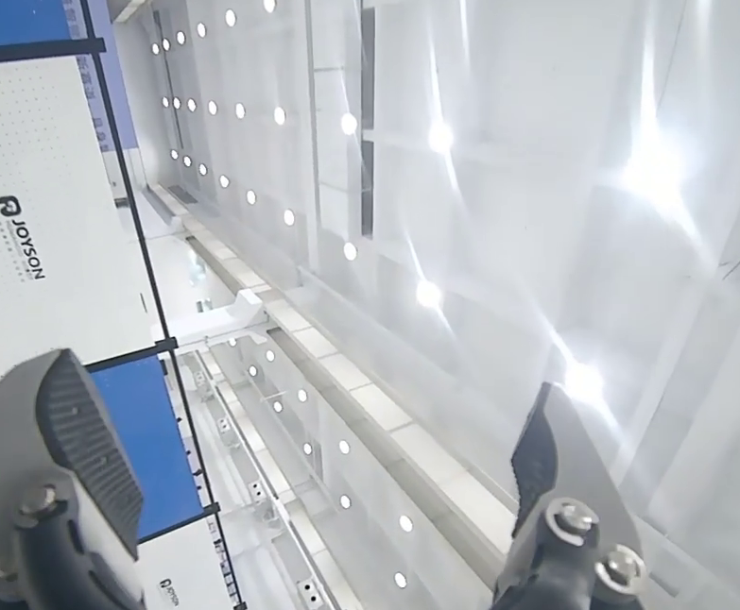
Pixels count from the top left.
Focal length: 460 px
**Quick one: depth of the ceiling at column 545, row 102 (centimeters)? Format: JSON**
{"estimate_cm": 413.8}

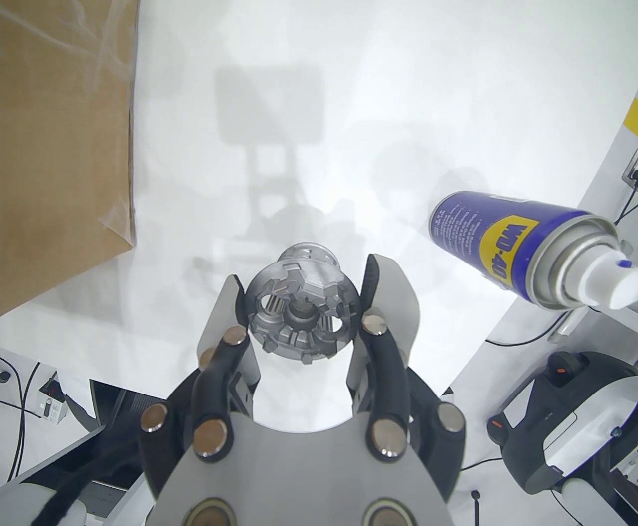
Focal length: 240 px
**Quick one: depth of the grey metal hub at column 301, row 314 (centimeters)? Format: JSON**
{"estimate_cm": 11.6}

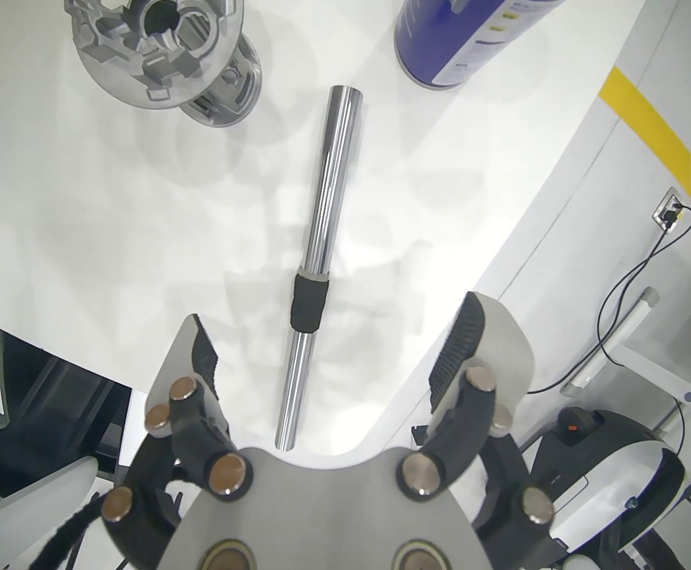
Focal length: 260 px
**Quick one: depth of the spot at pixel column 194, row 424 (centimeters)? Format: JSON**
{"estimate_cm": 7.0}

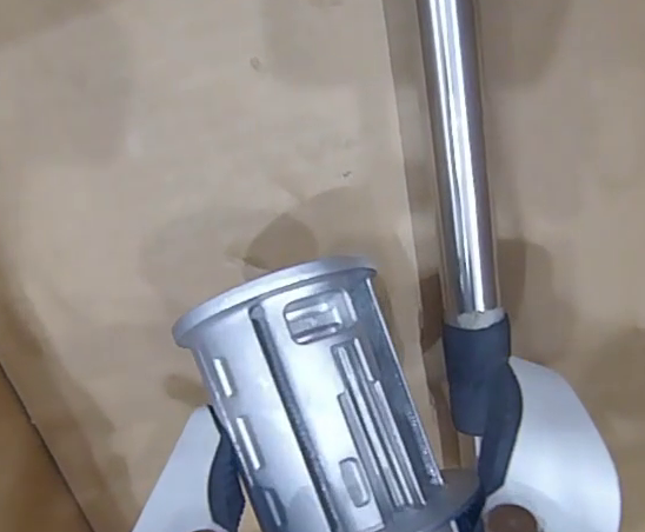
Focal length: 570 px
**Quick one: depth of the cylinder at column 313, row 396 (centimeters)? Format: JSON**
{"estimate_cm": 10.4}

